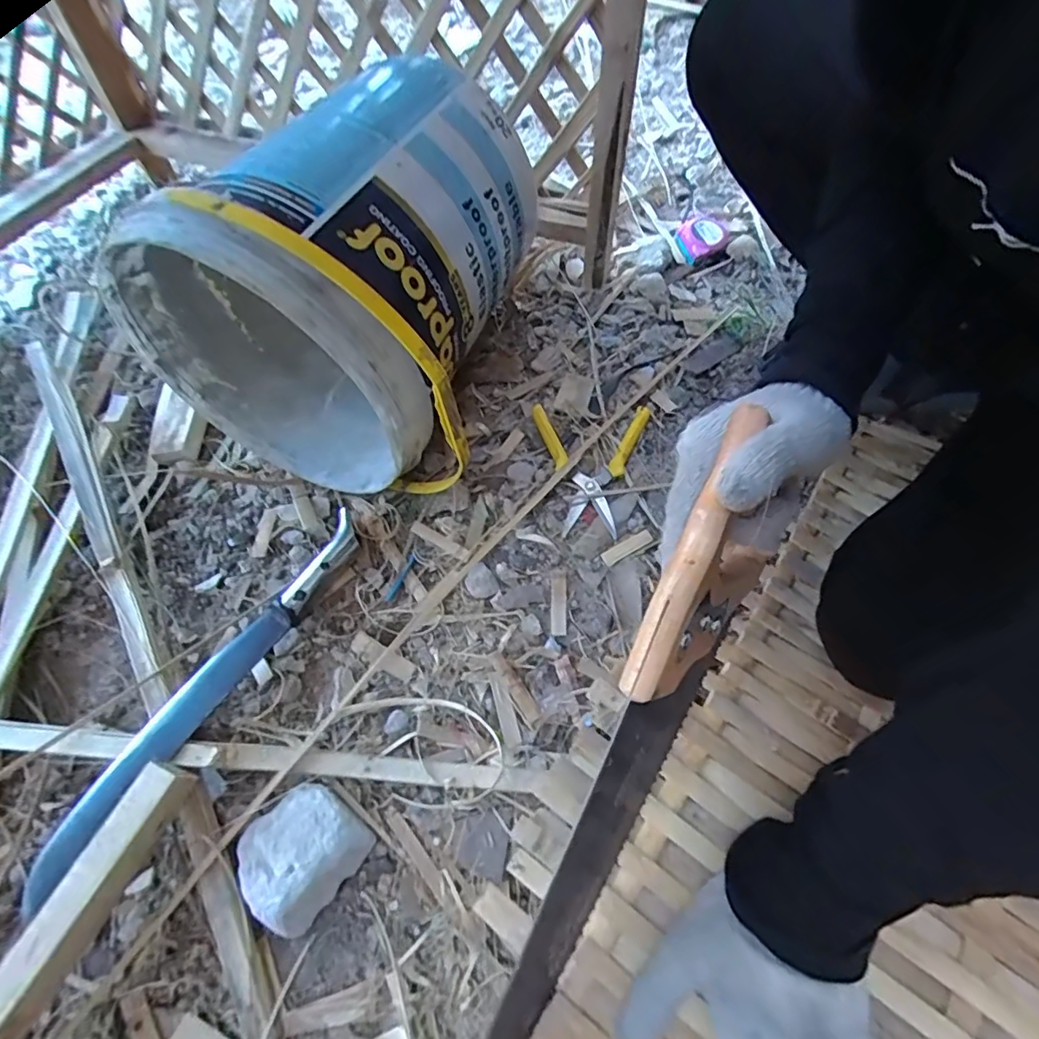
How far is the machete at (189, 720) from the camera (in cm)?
51.6
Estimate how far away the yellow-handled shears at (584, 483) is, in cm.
63.4
